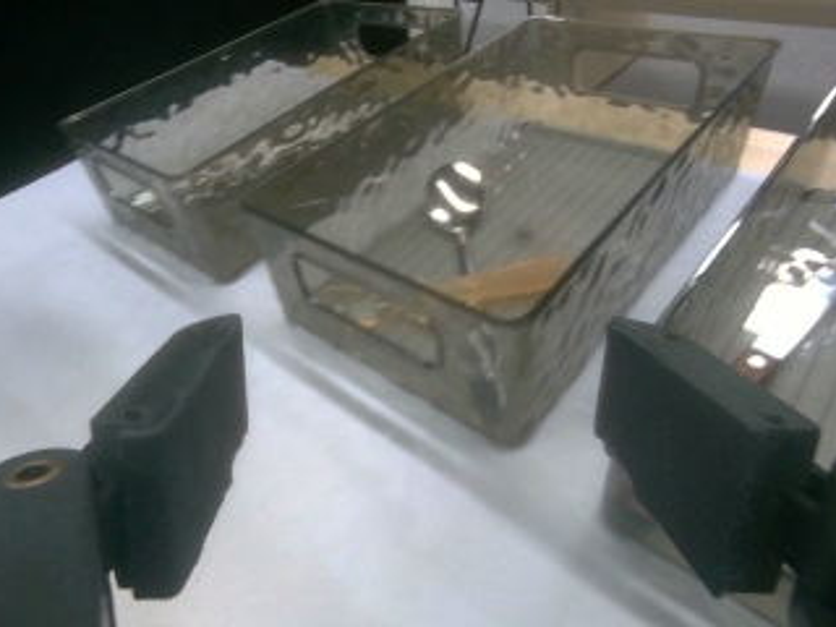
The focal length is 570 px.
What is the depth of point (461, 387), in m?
0.228
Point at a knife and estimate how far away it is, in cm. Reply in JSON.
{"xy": [792, 306], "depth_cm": 26.6}
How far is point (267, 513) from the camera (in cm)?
23.2
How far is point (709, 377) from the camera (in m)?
0.076
